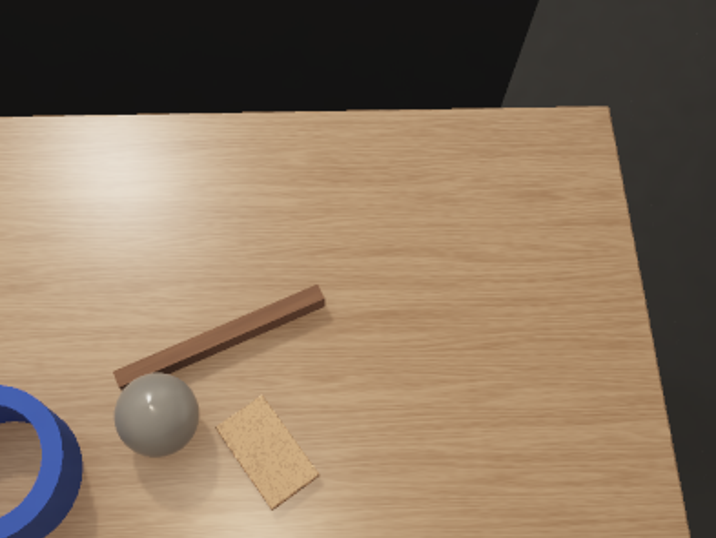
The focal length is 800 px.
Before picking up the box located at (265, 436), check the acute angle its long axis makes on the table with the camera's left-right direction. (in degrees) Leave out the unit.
53
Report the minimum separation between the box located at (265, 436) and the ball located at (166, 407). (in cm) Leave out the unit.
1.4
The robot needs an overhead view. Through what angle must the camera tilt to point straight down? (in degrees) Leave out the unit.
25
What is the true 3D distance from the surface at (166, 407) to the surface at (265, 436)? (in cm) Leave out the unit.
7.7
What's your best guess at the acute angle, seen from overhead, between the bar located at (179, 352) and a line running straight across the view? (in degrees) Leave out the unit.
26
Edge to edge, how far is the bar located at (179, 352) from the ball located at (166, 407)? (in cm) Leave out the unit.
0.7
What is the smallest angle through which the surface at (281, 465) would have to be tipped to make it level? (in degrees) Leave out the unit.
0
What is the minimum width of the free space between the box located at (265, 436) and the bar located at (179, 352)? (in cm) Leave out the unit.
4.5
